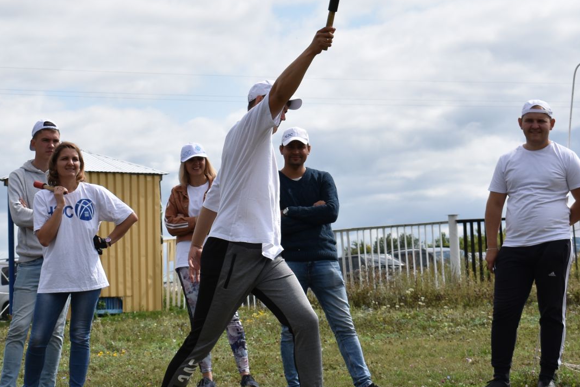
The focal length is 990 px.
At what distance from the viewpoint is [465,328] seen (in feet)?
43.8

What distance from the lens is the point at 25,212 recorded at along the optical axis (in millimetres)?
7497

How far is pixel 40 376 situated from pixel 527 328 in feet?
23.4

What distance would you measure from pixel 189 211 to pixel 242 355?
128cm

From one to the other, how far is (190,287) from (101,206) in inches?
43.8

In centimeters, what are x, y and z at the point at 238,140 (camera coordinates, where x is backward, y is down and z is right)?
(-543, -29, -28)

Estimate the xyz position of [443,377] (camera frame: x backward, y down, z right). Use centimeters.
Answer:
(-862, 156, 130)

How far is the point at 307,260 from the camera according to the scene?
24.3ft

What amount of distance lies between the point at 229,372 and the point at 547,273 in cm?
344

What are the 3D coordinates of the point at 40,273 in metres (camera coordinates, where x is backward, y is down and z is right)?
(-7.41, 0.61, -1.89)

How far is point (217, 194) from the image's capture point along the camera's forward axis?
564 cm

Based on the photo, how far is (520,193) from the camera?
7.32m

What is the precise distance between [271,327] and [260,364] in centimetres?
400

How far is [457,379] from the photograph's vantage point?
27.5ft

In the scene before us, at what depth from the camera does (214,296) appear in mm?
5437

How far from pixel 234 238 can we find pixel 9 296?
1332 centimetres

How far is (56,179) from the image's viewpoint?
24.3 feet

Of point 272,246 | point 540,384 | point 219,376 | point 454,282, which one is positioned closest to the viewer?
point 272,246

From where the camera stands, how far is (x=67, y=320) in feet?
55.1

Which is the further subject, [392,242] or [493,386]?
[392,242]

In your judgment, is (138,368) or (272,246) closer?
(272,246)

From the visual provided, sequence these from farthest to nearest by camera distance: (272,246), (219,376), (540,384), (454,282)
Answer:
(454,282) → (219,376) → (540,384) → (272,246)
